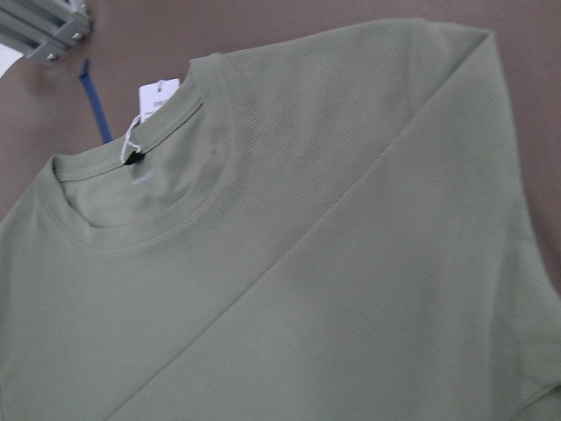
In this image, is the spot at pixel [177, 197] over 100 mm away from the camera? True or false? true
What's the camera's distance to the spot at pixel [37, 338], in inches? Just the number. 14.6
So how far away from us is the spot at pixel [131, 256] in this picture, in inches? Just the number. 13.4
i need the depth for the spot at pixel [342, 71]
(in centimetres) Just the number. 28.7
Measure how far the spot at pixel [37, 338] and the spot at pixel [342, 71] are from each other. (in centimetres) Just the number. 35.3
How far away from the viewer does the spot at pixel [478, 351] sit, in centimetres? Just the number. 23.6
